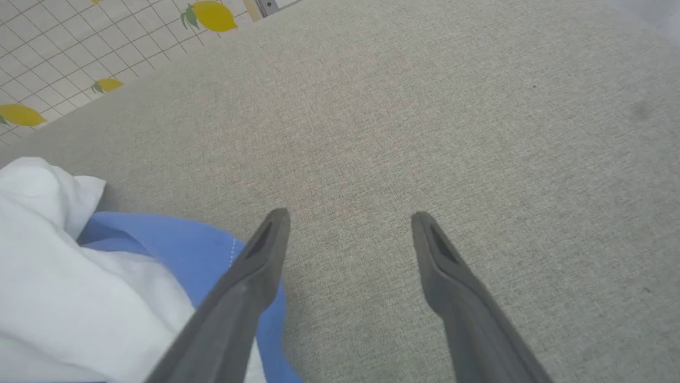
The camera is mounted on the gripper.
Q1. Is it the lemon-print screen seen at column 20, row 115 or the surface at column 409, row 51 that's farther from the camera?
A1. I think the lemon-print screen seen at column 20, row 115.

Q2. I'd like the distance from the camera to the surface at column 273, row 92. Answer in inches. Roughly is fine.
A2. The depth is 10 inches.

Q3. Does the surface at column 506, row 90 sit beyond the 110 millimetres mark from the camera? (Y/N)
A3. Y

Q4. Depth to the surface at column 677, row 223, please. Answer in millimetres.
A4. The depth is 146 millimetres.

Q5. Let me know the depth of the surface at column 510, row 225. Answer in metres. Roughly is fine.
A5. It's roughly 0.16 metres from the lens.

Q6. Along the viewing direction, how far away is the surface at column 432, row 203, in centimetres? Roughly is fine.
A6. 17 centimetres, roughly.

